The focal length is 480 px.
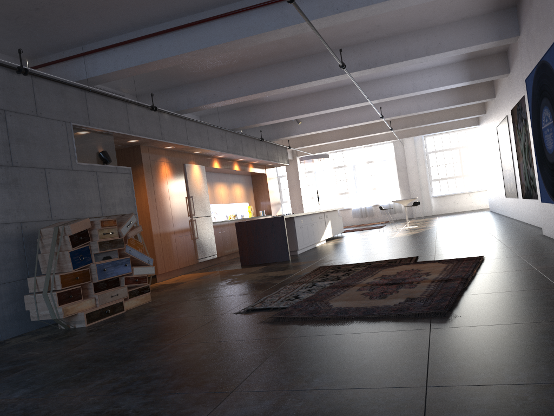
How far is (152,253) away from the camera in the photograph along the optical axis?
9399 mm

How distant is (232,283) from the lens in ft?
25.3

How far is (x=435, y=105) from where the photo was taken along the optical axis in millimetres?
14198

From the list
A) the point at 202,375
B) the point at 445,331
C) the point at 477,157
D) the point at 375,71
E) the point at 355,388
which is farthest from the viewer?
the point at 477,157

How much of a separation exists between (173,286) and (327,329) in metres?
5.12

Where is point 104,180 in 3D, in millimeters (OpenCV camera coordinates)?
(-3017, -598, 7478)

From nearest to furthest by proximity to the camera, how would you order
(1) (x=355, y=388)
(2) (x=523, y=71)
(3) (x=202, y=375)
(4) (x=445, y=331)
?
1. (1) (x=355, y=388)
2. (3) (x=202, y=375)
3. (4) (x=445, y=331)
4. (2) (x=523, y=71)

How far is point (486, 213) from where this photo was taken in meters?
17.7

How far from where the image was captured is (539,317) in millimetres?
3426

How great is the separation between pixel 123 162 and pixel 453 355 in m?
8.14

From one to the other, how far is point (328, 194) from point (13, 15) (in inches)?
728

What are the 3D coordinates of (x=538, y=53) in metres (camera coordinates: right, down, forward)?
(3.57, -2.44, 7.10)

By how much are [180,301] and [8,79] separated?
140 inches

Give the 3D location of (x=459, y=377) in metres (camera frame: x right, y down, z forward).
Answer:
(0.86, 0.84, 2.54)

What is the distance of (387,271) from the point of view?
6.47m

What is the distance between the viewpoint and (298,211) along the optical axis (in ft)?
70.3

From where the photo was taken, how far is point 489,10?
820 centimetres

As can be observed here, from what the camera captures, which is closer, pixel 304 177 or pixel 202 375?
pixel 202 375

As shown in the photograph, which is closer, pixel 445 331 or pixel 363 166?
pixel 445 331

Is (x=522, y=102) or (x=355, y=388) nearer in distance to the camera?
(x=355, y=388)

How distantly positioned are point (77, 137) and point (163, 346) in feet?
14.4

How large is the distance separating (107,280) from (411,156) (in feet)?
60.7

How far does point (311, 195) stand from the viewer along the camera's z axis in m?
24.3
